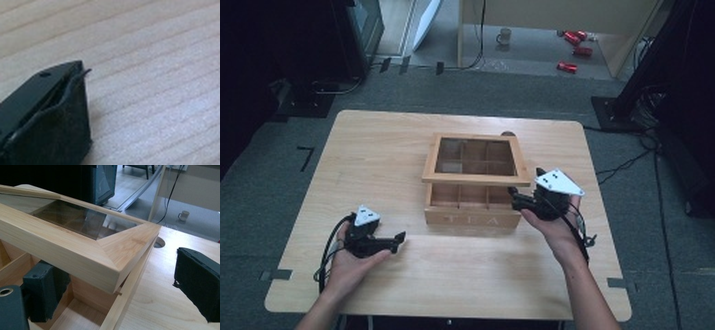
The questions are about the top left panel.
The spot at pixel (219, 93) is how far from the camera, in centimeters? Approximately 11.1 cm.
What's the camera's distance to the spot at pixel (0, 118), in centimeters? 7.2 cm.
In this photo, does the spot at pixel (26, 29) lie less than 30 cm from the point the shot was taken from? yes
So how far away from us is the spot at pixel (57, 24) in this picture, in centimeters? Somewhere near 12.5 cm.
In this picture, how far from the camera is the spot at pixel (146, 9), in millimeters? Close to 126 mm.
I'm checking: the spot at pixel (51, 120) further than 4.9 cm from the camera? yes
